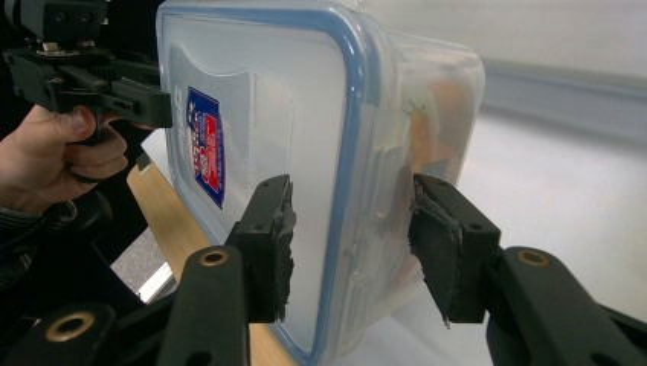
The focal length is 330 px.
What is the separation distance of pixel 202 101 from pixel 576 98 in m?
0.243

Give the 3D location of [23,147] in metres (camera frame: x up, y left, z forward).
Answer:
(0.027, 0.227, 0.250)

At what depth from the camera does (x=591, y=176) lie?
18.9cm

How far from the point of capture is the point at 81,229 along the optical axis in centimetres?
39.5

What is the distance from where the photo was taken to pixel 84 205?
1.351 ft

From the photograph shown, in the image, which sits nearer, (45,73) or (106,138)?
(45,73)

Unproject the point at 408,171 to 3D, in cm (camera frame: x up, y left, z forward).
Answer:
(0.3, -2.6, 10.0)

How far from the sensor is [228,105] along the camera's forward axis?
170 millimetres

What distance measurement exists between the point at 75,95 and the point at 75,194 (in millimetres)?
137

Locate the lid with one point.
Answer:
[260,98]

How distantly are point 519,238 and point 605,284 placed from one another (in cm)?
4.1

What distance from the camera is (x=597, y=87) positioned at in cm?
20.8

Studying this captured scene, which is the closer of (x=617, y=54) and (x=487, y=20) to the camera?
(x=617, y=54)

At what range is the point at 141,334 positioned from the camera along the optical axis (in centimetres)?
6.1

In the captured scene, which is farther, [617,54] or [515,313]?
[617,54]

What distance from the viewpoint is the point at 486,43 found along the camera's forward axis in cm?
26.9

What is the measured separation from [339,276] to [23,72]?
0.267 meters

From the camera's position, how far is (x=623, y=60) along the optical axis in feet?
0.670
